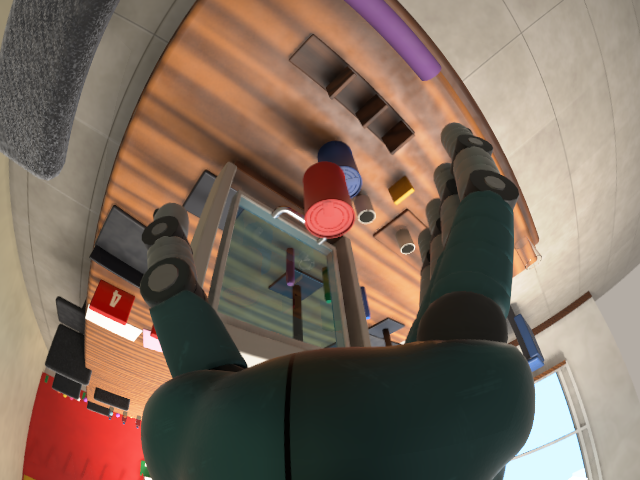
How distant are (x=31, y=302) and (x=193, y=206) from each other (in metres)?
3.906

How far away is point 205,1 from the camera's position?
11.61 inches

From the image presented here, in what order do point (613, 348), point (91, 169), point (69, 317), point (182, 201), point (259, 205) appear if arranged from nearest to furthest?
1. point (259, 205)
2. point (182, 201)
3. point (91, 169)
4. point (69, 317)
5. point (613, 348)

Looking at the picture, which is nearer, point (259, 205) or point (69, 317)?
point (259, 205)

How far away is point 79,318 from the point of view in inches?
55.73

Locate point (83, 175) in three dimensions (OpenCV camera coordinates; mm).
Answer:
(-1414, -386, 1221)

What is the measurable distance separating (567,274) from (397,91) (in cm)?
360.0

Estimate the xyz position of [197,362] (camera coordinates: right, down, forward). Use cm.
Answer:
(-3.5, 3.5, 7.0)

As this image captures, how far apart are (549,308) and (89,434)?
837.5cm

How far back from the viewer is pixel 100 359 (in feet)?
4.202

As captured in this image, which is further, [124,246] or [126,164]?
[124,246]

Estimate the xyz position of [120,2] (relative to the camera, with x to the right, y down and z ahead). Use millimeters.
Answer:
(-852, -1014, 660)

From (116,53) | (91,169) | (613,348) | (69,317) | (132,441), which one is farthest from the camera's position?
(132,441)

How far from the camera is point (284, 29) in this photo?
13.65 inches

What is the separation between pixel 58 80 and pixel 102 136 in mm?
1139

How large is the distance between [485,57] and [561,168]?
1089mm

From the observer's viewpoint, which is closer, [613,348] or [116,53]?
[116,53]

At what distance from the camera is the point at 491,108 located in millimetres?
1157

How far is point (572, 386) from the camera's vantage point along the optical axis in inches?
101.62

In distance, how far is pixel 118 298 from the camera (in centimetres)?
74.2

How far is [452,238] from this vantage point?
0.065 meters

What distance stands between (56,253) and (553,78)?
3747 millimetres

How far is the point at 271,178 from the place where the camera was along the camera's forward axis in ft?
1.782
